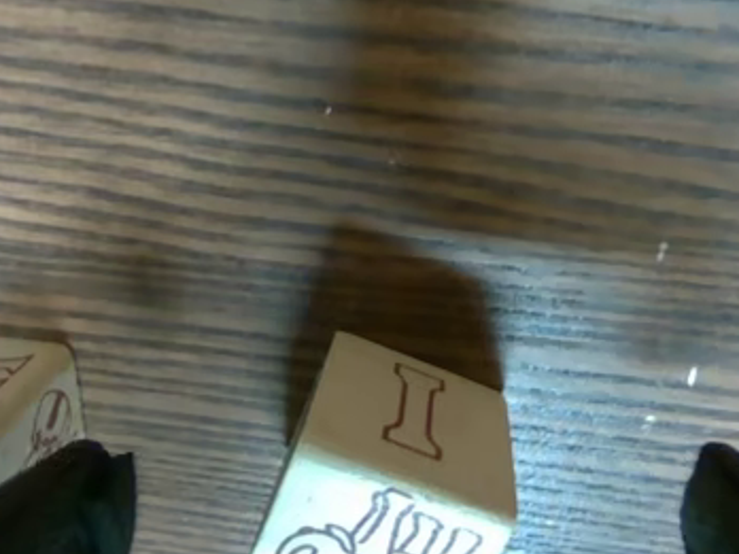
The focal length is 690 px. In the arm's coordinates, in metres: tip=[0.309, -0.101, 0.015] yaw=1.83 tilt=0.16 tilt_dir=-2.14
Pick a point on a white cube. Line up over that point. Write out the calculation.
White cube: at (391, 516)
Spot straight below the gripper: (375, 482)
Error right in the image ≈ 0.003 m
Error up in the image ≈ -0.002 m
Image right, in the arm's axes = (cos(yaw), sin(yaw)) = (cos(1.83), sin(1.83)) = (-0.256, 0.967)
Image up, in the arm's axes = (-sin(yaw), cos(yaw)) = (-0.967, -0.256)
Move = error right × image right + error up × image up = 0.003 × (-0.256, 0.967) + (-0.002) × (-0.967, -0.256) = (0.001, 0.003) m
New position = tip + move = (0.309, -0.101) + (0.001, 0.003) = (0.310, -0.098) m
Distance to move = √(0.001² + 0.003²) = 0.003 m
Lined up before the move (within 0.02 m)? 0.003 < 0.02, so yes
